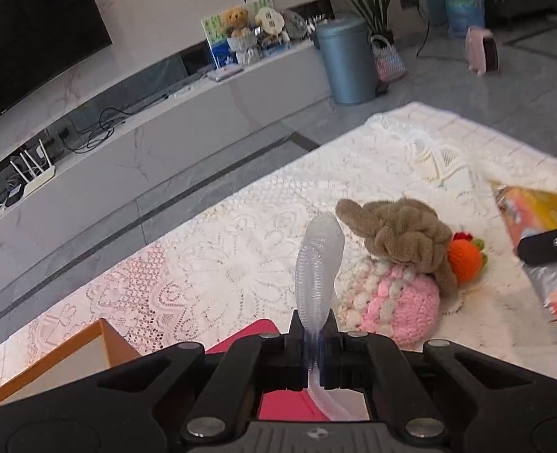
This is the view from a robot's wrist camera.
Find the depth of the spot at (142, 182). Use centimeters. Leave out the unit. 164.1
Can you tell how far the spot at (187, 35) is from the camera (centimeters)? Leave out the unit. 163.0
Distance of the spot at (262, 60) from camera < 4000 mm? yep
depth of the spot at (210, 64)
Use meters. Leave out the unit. 1.777
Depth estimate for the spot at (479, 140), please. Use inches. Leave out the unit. 19.2
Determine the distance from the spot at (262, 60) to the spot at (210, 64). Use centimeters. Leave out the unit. 28.8
